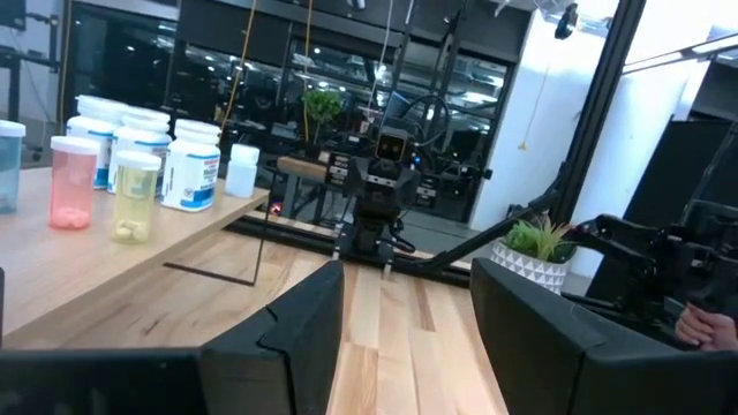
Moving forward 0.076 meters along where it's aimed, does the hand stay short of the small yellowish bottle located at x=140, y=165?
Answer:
yes
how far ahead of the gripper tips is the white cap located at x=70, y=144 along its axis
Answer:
approx. 0.146 meters
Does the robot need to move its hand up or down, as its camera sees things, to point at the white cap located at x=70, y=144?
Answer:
up
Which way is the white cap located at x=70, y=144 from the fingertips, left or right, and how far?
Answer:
left: 0.209 meters
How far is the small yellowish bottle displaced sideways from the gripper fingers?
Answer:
left: 0.166 meters
